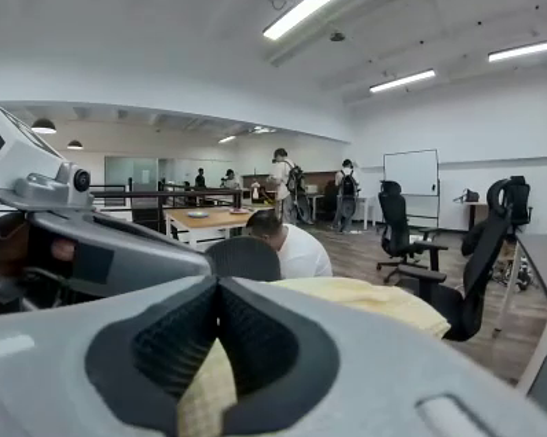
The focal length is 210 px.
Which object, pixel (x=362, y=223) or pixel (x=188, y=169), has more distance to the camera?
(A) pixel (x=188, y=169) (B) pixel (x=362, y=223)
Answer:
(B)
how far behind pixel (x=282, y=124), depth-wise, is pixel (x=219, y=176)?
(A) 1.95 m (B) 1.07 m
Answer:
(A)
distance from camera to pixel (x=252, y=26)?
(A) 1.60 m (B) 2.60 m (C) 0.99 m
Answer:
(B)
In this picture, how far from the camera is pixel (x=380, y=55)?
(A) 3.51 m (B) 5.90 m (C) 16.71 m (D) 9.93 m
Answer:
(A)
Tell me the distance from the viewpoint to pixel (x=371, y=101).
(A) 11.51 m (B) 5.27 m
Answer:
(B)
